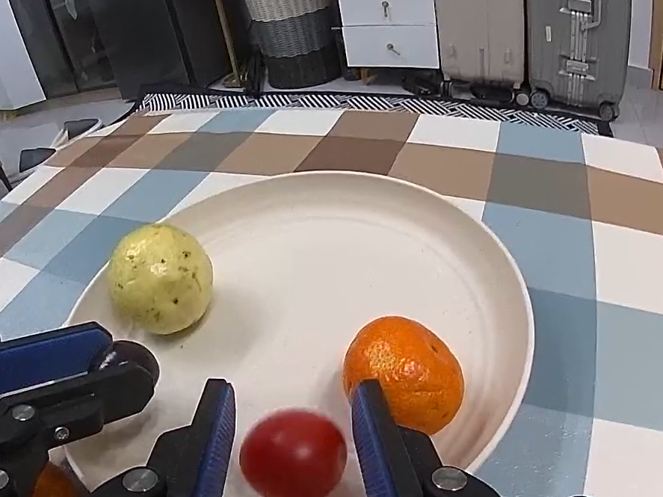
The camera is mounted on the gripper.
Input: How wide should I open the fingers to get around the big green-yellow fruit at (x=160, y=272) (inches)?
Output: It's about 2.1 in across.
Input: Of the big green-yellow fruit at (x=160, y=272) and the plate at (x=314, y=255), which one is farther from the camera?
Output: I'd go with the plate.
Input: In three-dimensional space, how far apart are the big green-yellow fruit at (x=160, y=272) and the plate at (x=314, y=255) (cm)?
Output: roughly 9.0 cm
